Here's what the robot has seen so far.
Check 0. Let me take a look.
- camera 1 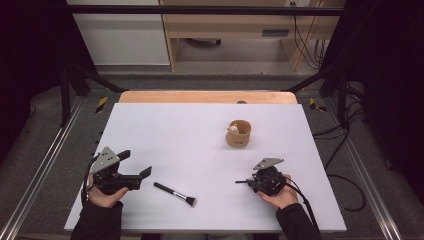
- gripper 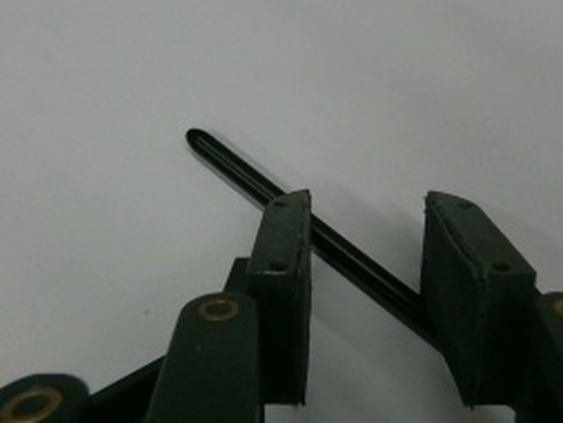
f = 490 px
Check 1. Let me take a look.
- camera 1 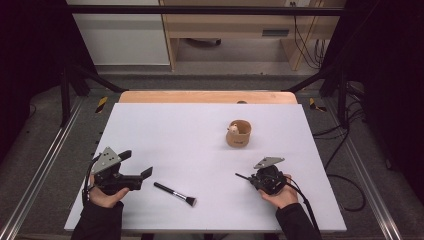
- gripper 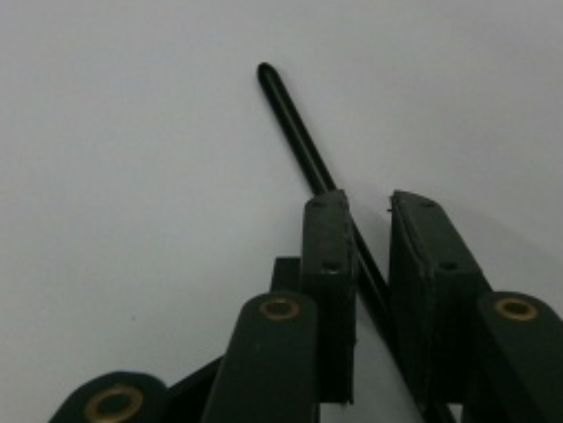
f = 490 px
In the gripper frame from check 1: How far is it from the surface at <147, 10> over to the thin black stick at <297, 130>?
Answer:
Around 59mm
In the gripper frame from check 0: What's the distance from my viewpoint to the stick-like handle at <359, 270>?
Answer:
Around 109mm
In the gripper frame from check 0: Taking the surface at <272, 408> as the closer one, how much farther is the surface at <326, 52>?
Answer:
Around 27mm
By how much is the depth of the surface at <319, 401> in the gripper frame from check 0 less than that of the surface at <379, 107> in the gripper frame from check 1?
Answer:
22mm
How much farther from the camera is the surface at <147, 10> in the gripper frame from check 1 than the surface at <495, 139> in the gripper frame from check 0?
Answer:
24mm
